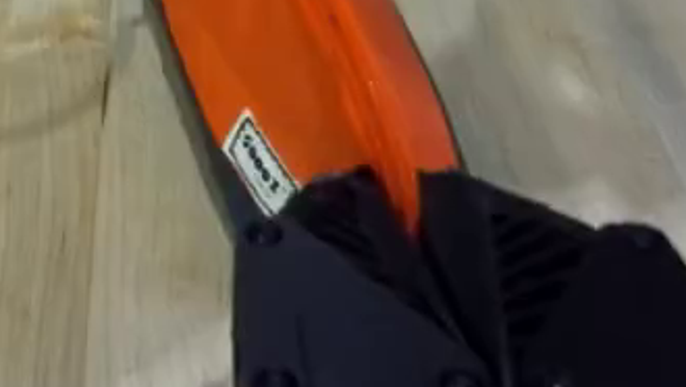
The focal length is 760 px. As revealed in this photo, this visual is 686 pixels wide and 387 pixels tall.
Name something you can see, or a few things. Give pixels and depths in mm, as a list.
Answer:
- bag (281, 21): 207 mm

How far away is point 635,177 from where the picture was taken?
31.8cm

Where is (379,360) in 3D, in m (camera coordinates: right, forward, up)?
(0.006, 0.129, -0.027)

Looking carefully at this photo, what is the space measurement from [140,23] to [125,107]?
1.95 inches

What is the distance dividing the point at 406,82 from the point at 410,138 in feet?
0.054

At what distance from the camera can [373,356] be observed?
0.130 metres

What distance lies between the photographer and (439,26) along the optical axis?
353mm

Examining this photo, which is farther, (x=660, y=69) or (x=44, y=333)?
(x=660, y=69)

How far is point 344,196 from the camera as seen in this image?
177 millimetres

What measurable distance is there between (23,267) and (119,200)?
0.042 metres

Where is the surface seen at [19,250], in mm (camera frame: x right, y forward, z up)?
(-115, 260, -21)

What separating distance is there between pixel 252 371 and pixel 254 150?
0.328 ft

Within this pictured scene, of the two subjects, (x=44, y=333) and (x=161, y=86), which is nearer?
(x=44, y=333)

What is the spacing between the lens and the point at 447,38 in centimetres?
34.9

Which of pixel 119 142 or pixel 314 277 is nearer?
pixel 314 277

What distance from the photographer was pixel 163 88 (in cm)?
31.0

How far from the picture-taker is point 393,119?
0.194 m

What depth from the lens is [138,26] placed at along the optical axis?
328mm
